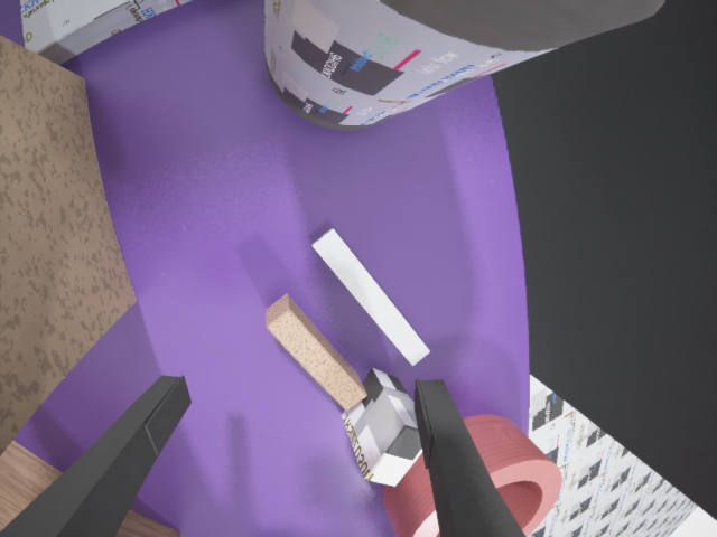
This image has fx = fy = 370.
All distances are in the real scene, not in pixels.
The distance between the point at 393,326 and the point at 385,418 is 4.6 centimeters.
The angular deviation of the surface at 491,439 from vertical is 0 deg.
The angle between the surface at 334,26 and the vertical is 0 deg.
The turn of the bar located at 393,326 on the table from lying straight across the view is 53 deg.
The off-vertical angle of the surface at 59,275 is 0 deg.
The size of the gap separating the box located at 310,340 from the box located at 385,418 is 0.5 centimeters.
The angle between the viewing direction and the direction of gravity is 19 deg.
